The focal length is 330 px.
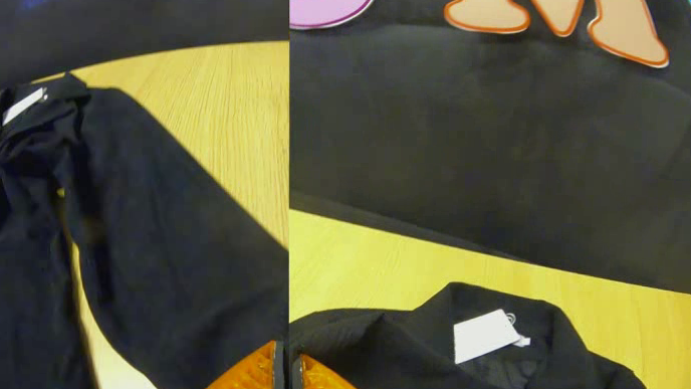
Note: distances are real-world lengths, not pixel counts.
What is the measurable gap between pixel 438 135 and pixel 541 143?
15.1 centimetres

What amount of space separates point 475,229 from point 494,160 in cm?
11.6

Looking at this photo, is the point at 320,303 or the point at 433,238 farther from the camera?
the point at 433,238

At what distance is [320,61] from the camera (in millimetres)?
425

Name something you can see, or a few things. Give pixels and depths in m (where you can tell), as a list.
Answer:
- white label (487, 336): 0.284 m
- bench (610, 314)

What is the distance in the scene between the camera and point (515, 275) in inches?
15.93

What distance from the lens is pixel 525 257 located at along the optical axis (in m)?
0.454

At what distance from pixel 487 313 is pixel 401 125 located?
284 millimetres

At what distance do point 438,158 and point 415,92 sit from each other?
0.338 feet

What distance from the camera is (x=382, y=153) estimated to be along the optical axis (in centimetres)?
45.8

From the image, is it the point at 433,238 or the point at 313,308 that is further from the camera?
the point at 433,238

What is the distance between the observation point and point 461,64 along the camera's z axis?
390mm

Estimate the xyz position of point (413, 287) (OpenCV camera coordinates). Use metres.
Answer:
(0.084, 0.121, 0.375)

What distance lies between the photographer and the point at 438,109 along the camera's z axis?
419 mm

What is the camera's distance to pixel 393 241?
46.5cm

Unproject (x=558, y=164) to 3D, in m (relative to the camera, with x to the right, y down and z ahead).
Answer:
(0.305, -0.058, 0.397)

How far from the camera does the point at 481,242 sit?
464mm

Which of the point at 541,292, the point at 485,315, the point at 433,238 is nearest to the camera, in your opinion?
the point at 485,315
